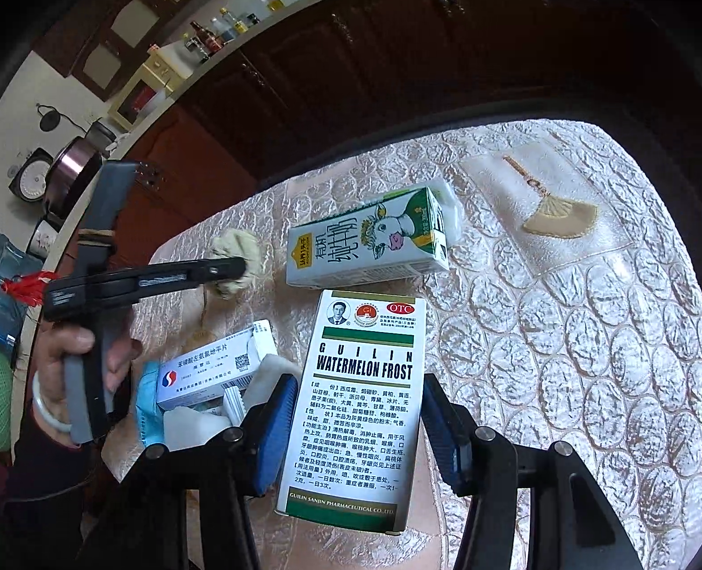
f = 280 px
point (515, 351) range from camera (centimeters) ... 14.0
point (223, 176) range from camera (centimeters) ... 112.9
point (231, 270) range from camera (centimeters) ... 23.0
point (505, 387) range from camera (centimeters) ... 13.3
